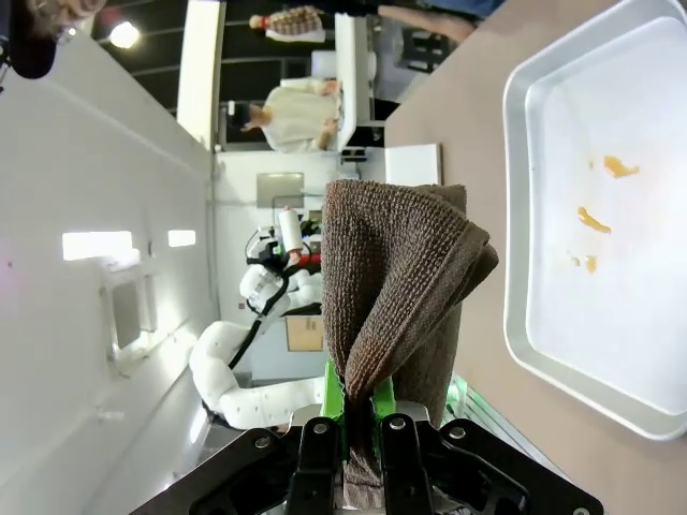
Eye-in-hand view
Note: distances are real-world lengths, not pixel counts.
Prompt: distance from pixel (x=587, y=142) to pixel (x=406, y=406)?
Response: 14.0 inches.

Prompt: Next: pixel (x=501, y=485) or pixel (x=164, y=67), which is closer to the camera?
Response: Pixel (x=501, y=485).

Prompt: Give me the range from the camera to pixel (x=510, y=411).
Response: 19.0 inches.

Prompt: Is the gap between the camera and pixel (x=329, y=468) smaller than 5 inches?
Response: Yes.

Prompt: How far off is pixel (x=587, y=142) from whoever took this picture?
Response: 12.7 inches.

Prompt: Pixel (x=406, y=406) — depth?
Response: 4.3 inches.

